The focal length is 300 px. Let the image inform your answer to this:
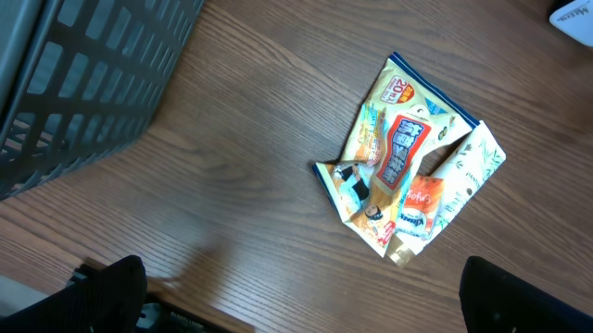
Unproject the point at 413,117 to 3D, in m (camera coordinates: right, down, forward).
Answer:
(0.132, -0.056, 0.341)

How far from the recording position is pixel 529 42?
15.65 inches

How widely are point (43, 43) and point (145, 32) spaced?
9.6 centimetres

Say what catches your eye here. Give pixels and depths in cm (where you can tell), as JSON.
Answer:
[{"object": "white leafy pouch", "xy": [477, 158], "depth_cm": 38.1}, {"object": "yellow pouch", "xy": [398, 147], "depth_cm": 34.6}, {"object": "small orange packet", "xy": [425, 200], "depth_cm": 35.9}, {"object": "grey mesh basket", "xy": [83, 83]}]

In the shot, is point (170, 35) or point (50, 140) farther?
point (170, 35)

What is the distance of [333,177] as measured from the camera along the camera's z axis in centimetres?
35.7

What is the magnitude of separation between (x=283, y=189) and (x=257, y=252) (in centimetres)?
9.2

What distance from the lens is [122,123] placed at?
0.26m

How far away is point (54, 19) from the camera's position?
5.19 inches

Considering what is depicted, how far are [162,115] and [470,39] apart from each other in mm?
405

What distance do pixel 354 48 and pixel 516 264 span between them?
39.0 centimetres

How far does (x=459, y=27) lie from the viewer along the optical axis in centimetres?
38.7

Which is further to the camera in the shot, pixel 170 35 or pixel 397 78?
pixel 397 78

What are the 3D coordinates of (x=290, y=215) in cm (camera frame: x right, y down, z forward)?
(-1.0, 6.3, 39.8)

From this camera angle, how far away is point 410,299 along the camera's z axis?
43.0cm

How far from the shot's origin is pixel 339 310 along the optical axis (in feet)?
1.39

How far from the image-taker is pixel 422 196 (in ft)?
1.19
